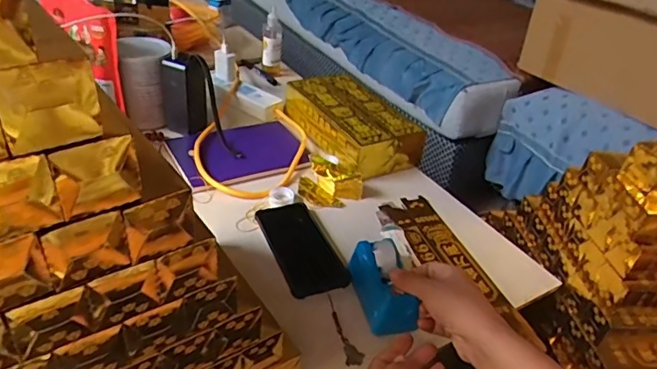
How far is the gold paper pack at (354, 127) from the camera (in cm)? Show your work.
Edges: (289, 81), (412, 167)
Actual span ≈ 26.7 cm
Span in the image = √((412 − 289)² + (167 − 81)²) = 150 px
Focal length ≈ 510 px
Distance = focal length × actual span ÷ span in the image = 510 × 26.7 ÷ 150 = 90.8 cm
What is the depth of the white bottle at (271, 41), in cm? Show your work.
Edges: (273, 7), (271, 68)
Actual span ≈ 13.1 cm
Span in the image = √((273 − 271)² + (68 − 7)²) = 61 px
Distance = focal length × actual span ÷ span in the image = 510 × 13.1 ÷ 61 = 109.5 cm
